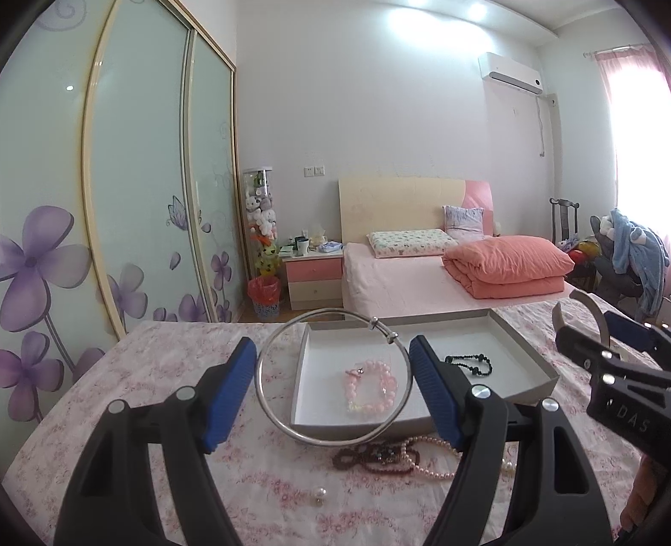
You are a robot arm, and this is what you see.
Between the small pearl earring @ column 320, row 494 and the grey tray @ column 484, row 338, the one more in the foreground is the small pearl earring.
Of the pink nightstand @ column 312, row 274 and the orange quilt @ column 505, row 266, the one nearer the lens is the orange quilt.
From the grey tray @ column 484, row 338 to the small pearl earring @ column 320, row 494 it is 35 centimetres.
